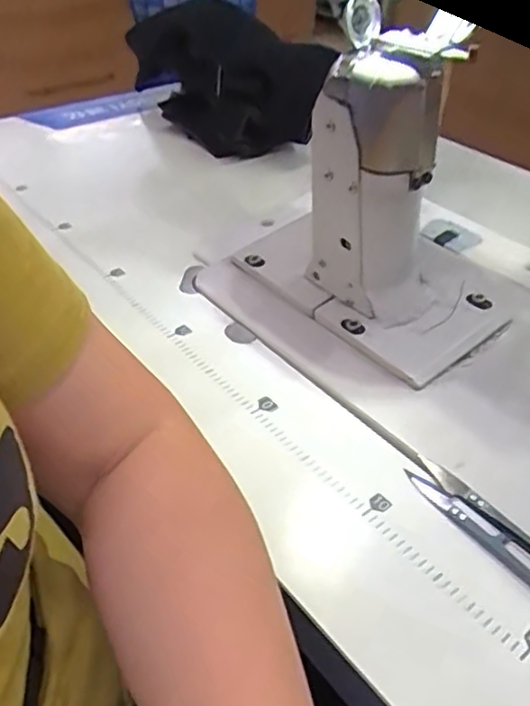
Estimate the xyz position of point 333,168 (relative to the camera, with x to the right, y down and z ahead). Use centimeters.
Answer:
(4.2, -11.3, 39.3)

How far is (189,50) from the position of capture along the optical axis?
27.27 inches

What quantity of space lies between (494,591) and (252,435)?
16.2 cm

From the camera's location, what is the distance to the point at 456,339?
436mm

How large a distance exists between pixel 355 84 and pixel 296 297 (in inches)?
6.49

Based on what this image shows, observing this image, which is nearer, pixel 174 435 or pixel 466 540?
pixel 174 435

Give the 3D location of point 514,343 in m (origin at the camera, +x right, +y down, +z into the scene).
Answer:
(0.170, -0.007, 0.437)

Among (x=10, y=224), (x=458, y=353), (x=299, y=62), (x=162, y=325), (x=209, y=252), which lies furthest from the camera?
(x=299, y=62)

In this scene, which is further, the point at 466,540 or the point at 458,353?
the point at 458,353

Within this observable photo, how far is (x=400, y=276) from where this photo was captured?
1.490 feet

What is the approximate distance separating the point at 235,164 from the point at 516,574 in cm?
49.8

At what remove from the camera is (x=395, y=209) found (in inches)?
15.24

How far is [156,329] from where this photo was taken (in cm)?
47.1

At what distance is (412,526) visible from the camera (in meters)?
0.340

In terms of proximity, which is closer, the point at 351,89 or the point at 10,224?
the point at 10,224

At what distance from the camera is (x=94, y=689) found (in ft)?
1.071

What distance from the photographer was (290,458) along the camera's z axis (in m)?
0.383

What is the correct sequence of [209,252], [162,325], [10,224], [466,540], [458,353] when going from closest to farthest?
1. [10,224]
2. [466,540]
3. [458,353]
4. [162,325]
5. [209,252]

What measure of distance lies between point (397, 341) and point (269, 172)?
0.929ft

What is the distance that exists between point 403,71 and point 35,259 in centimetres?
21.4

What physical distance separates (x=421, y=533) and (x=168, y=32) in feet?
2.124

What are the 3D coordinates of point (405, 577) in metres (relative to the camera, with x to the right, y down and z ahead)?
(0.071, 0.114, 0.325)

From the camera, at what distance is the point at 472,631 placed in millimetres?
300
